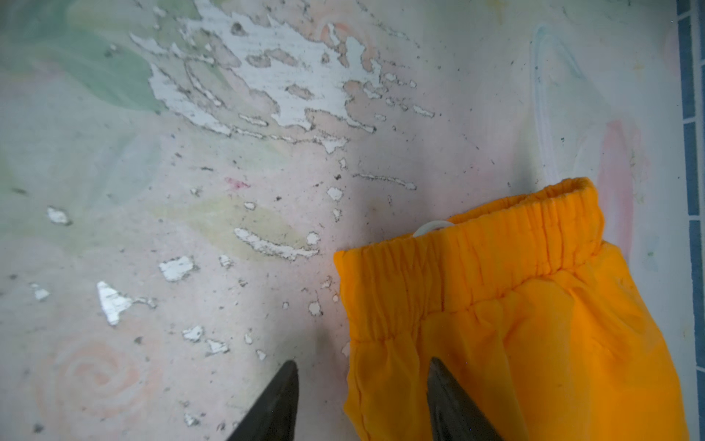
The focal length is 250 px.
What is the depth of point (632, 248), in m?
0.266
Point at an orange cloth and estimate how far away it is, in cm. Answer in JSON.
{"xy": [508, 294], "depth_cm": 14.6}
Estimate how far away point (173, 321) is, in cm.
10.9
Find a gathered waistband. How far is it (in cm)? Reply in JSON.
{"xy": [525, 236], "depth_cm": 14.7}
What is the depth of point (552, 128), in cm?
21.2
